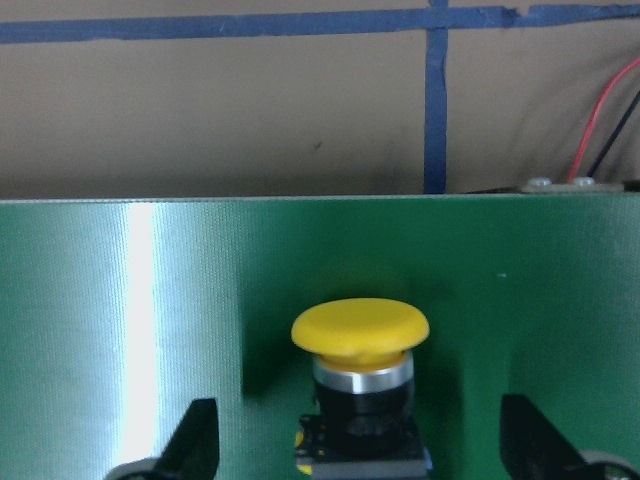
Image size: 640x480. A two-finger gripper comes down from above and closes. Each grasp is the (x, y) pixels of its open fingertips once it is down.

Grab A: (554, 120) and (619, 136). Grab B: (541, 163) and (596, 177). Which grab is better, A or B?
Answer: A

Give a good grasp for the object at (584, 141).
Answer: [[558, 122], [611, 142]]

